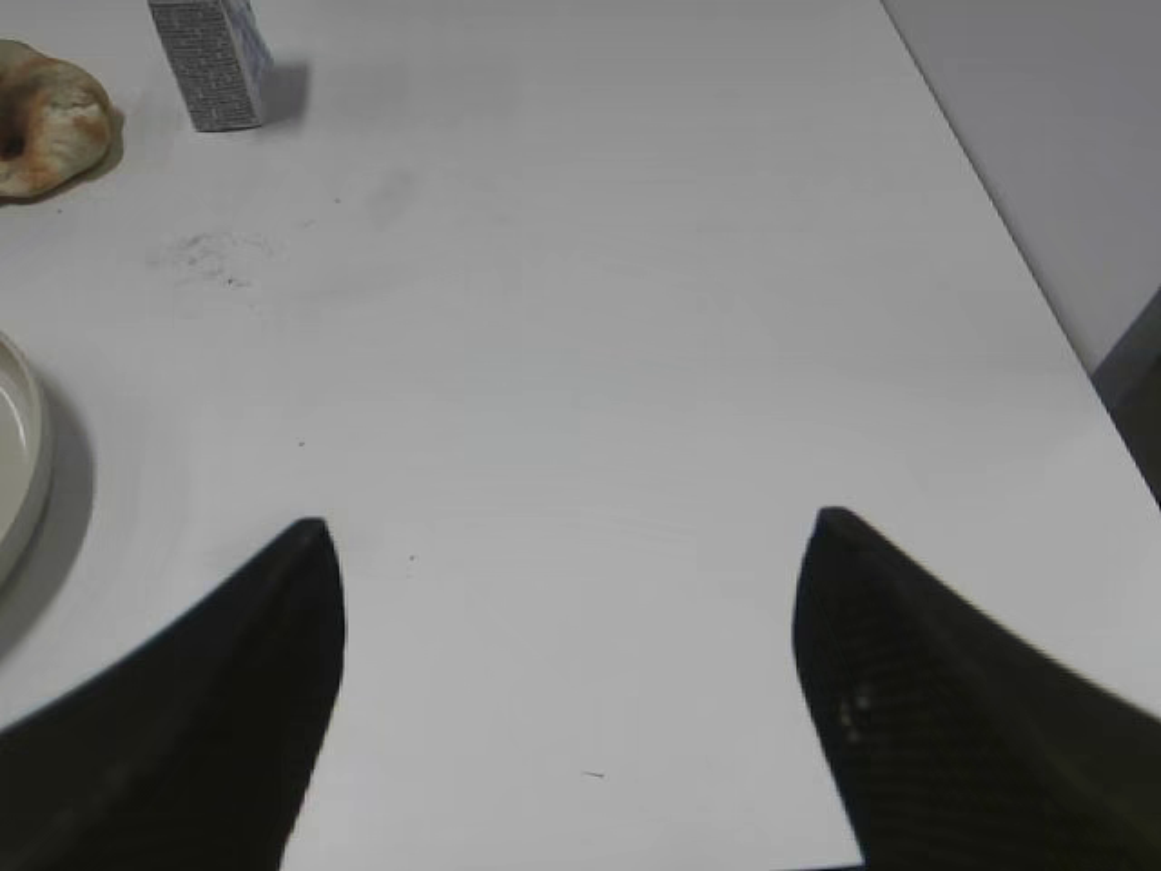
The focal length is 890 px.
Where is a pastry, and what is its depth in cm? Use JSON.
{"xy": [49, 118], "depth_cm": 46.5}
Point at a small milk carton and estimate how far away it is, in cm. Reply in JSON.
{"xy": [213, 58], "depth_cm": 46.8}
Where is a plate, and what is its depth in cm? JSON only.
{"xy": [17, 463], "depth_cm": 36.5}
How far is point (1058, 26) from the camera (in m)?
0.42
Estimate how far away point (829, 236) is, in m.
0.46
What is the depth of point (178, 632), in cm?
8.9
